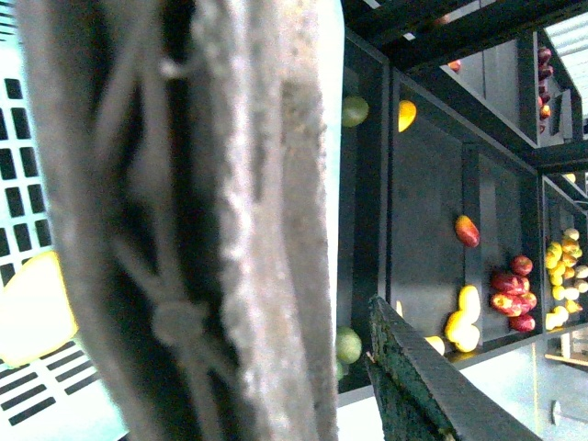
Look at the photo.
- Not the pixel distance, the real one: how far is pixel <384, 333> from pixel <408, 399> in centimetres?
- Approximately 1.6 cm.
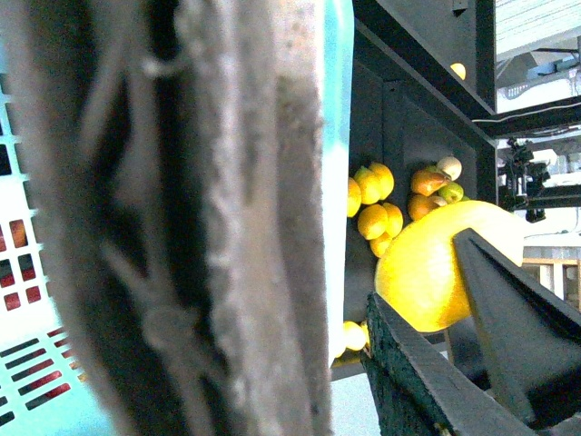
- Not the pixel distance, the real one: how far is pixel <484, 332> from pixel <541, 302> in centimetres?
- Approximately 2.8 cm.
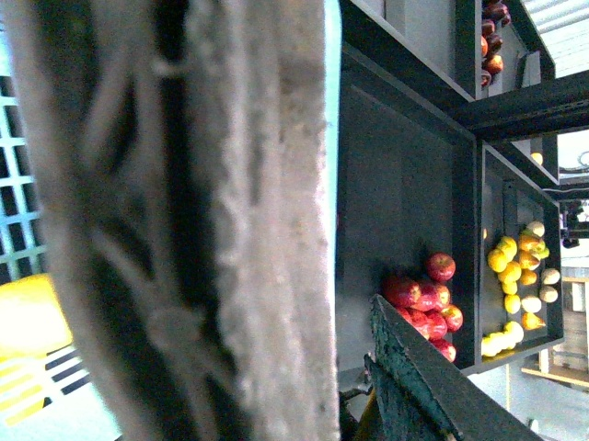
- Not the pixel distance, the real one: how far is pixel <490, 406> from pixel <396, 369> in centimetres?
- Approximately 2.1 cm.
